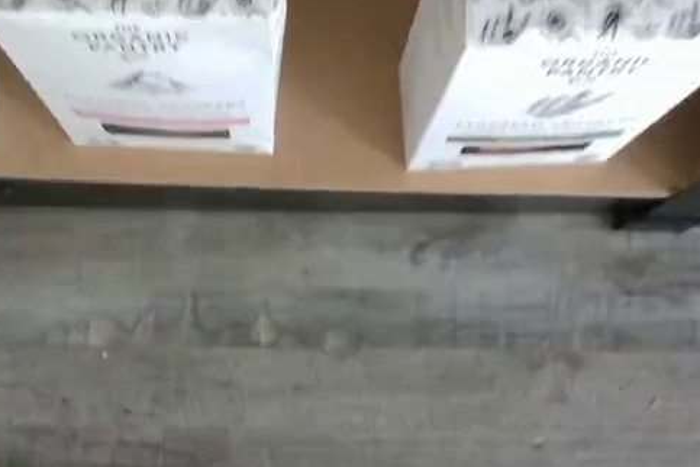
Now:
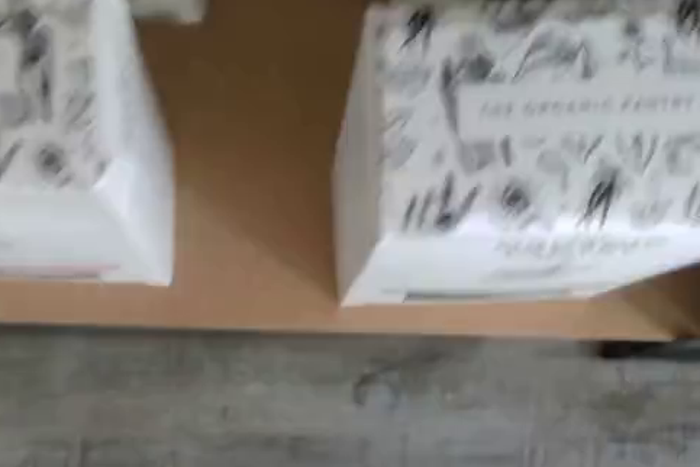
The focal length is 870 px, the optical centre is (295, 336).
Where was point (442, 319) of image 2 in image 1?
[488, 179]
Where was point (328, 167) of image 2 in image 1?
[397, 60]
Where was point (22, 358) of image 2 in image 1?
[145, 226]
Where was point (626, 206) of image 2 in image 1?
[629, 26]
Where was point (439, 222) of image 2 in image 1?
[505, 35]
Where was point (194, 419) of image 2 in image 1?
[283, 276]
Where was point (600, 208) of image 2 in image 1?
[611, 28]
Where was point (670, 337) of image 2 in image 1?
[668, 193]
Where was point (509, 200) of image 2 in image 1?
[551, 22]
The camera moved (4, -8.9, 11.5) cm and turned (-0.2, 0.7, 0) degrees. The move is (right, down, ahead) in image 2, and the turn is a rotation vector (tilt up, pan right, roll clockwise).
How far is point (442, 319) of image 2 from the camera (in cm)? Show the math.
Same point in image 1: (488, 179)
Lens distortion: small
Without the rotation = (488, 179) rotated by (0.2, -0.7, 0) degrees = (477, 176)
Shift in y = 176 − 319 = -143 px
Pixels from centre = 176 − 336 = -160 px
Depth = (focal length × move down − pixels from centre × move ahead) / shift = (870 × (-8.9) − (-160) × 11.5) / (-143) = (-7743 − (-1840)) / (-143) = -5903 / (-143) = 41.3 cm
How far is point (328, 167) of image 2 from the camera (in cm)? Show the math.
Same point in image 1: (397, 60)
Lens distortion: small
Without the rotation = (397, 60) rotated by (0.2, -0.7, 0) degrees = (386, 57)
Shift in y = 57 − 167 = -110 px
Pixels from centre = 57 − 336 = -279 px
Depth = (focal length × move down − pixels from centre × move ahead) / shift = (870 × (-8.9) − (-279) × 11.5) / (-110) = (-7743 − (-3208.5)) / (-110) = -4534.5 / (-110) = 41.2 cm
